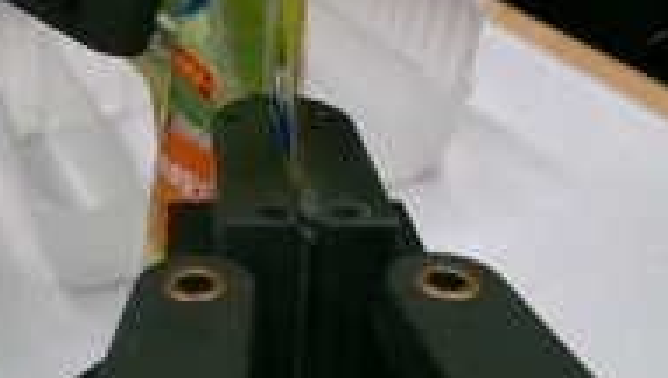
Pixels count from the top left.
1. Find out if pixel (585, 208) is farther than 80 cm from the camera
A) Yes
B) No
B
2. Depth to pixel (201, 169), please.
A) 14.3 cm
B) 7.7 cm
A
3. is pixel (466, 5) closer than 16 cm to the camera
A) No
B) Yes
A
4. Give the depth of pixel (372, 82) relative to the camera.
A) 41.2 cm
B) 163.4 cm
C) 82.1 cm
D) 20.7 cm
A
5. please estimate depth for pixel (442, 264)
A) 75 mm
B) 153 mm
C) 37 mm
A
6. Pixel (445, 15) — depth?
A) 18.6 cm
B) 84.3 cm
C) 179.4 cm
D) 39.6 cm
D
